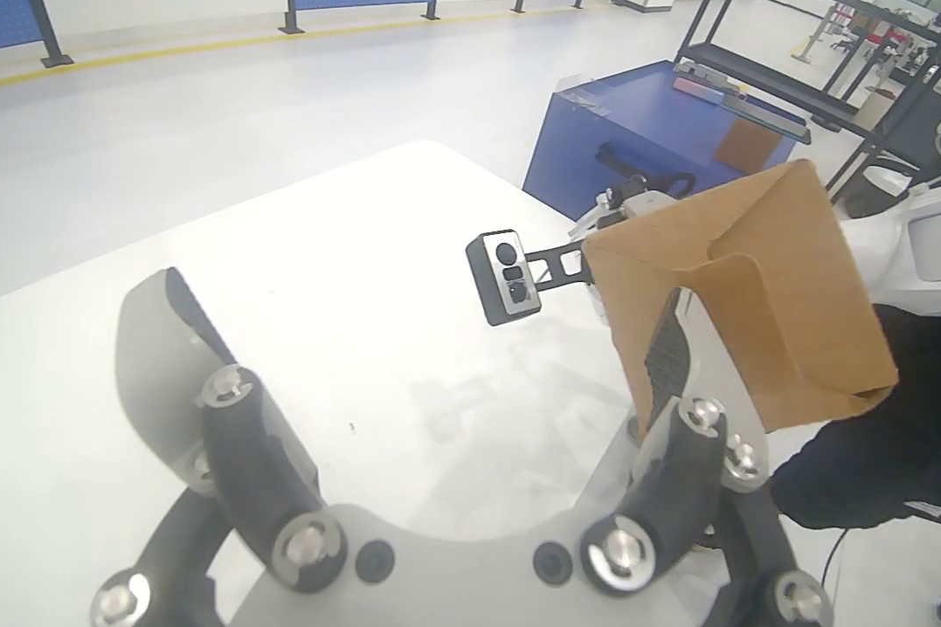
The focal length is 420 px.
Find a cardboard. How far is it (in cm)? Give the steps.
Location: (760, 245)
Edge pixels: (698, 194), (779, 427)
Size in pixels = √((779 - 698)² + (427 - 194)²) = 247 px
Actual size ≈ 8.8 cm
Depth = focal length × actual size / size in pixels = 420 × 8.8 / 247 = 15.0 cm
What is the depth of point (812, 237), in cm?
13.6
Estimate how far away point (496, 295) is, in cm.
30.1
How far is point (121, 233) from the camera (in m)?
1.412
